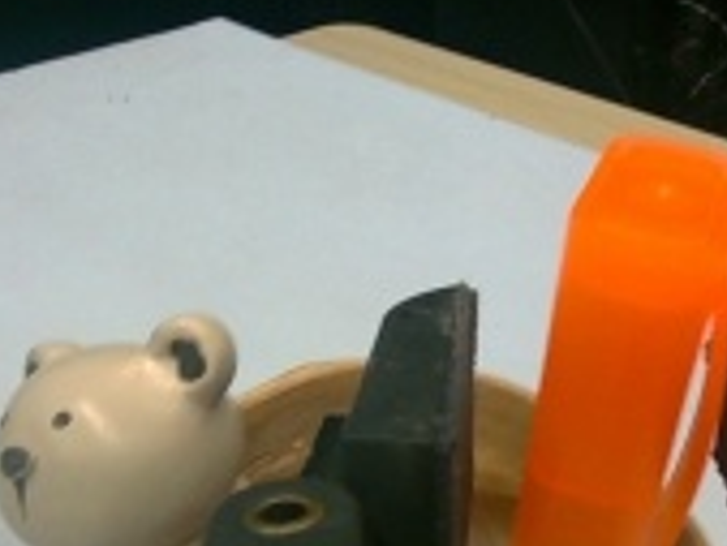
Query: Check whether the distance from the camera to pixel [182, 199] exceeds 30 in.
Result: No
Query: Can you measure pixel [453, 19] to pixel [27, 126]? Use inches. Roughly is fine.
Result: 44 in
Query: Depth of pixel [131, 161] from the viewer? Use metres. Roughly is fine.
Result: 0.39 m
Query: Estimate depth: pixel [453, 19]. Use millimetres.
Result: 1444 mm
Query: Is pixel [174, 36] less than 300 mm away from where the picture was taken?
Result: No
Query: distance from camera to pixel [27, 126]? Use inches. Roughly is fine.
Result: 17 in
